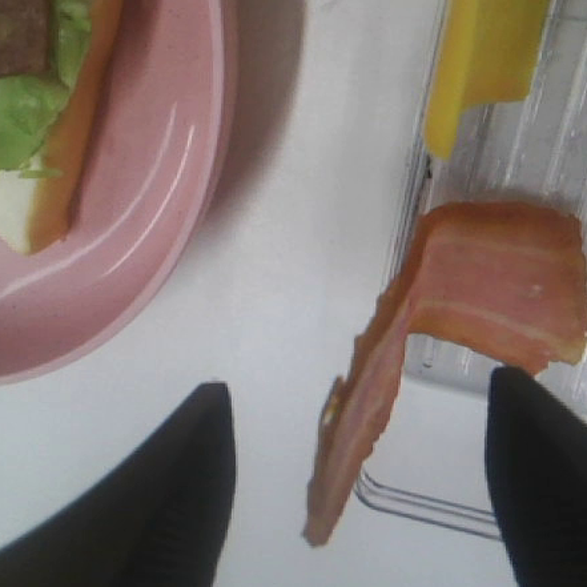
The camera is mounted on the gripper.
If the end effector travels 4 centimetres straight along where it's pointed, does it stop short of the bacon strip at column 490, row 281? Yes or no?
=> yes
whats the distance to the plate at column 5, row 314 from the gripper fingers
Answer in cm.
=> roughly 14.6 centimetres
Can you confirm the bacon strip at column 490, row 281 lies to the right of the end effector? Yes or no?
=> yes
